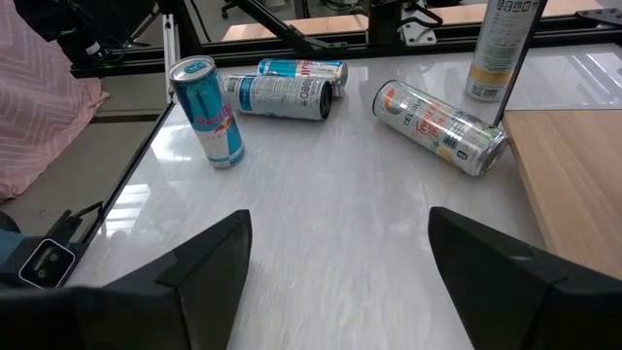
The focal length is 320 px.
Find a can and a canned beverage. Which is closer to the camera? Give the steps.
Can: at (293, 97), depth ≈ 43.0 cm
Canned beverage: at (465, 141), depth ≈ 33.4 cm
Comparison: 33.4 < 43.0
Closer to the camera: canned beverage
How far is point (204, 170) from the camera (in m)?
0.43
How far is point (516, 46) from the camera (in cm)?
36.8
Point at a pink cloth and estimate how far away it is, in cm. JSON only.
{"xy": [51, 102], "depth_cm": 185.1}
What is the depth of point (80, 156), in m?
1.81
